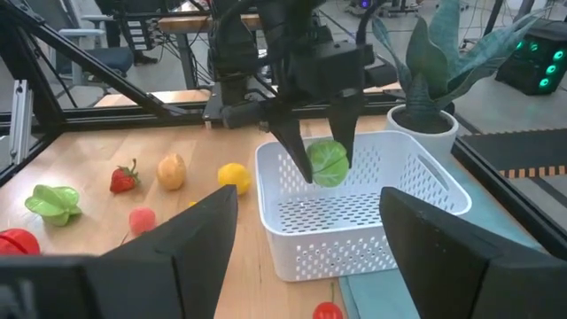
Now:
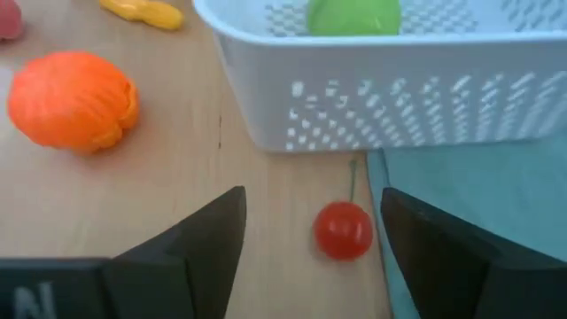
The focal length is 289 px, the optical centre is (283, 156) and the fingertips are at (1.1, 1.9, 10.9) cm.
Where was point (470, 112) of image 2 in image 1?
[380, 254]
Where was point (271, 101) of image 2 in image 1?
[288, 255]
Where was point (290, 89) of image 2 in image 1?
[295, 248]
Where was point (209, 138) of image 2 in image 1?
[255, 277]
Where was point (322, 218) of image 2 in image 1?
[316, 311]
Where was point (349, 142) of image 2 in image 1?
[326, 272]
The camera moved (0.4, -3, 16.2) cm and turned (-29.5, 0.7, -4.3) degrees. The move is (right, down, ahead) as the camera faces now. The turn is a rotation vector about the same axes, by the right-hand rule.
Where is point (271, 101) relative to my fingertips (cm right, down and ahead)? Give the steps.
In image 1: (288, 255)
Lens distortion: small
Corrected for the turn = (288, 255) rotated by (29.5, -0.7, 4.3) degrees = (283, 102)
Shift in x = 283 - 271 = 12 px
Pixels from centre = 283 - 283 = 0 px
Depth = (focal length · move right - pixels from centre · move ahead) / shift = (289 · 0.4 - 0 · 16.2) / 12 = (115.6 - 0) / 12 = 115.6 / 12 = 9.6 cm
Right of the camera = (x - centre x) · depth / focal length = (271 - 283) · 9.6 / 289 = -0.4 cm
Down from the camera = (y - centre y) · depth / focal length = (101 - 156) · 9.6 / 289 = -1.8 cm
Offset = (right, down, depth) - fingertips = (-0.4, -1.8, 9.6) - (1.1, 1.9, 10.9) = (-1.5, -3.7, -1.3) cm
Would the fingertips close on that exact spot? no
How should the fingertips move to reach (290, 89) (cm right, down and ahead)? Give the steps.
In image 1: (295, 248)
Lens distortion: small
Corrected for the turn = (295, 248) rotated by (29.5, -0.7, 4.3) degrees = (290, 96)
Shift in y = 96 - 89 = 7 px, too small to triangulate
Depth ≈ 9.5 cm
Right of the camera = (x - centre x) · depth / focal length = (290 - 283) · 9.5 / 289 = 0.2 cm
Down from the camera = (y - centre y) · depth / focal length = (89 - 156) · 9.5 / 289 = -2.2 cm
Offset = (right, down, depth) - fingertips = (0.2, -2.2, 9.5) - (1.1, 1.9, 10.9) = (-0.9, -4.1, -1.4) cm
Would the fingertips close on that exact spot? no
